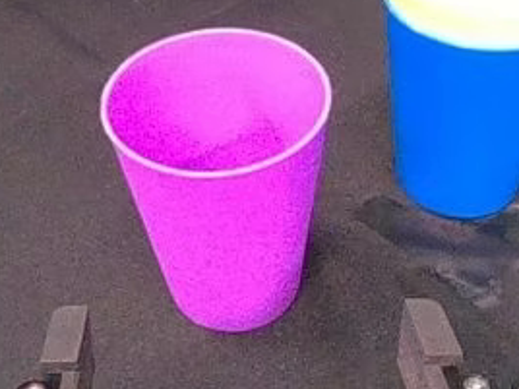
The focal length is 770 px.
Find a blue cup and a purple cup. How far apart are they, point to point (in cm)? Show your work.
Blue cup: at (471, 109), depth ≈ 23.3 cm
Purple cup: at (213, 117), depth ≈ 25.2 cm
Offset across the image ≈ 7.8 cm
Depth offset = 25.2 - 23.3 = 1.9 cm
Distance = sqrt(offset across the image^2 + depth offset^2) = sqrt(7.8^2 + 1.9^2) = 8.0 cm
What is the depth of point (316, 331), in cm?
24.3
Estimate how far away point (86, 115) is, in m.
0.338
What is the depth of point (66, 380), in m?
0.158
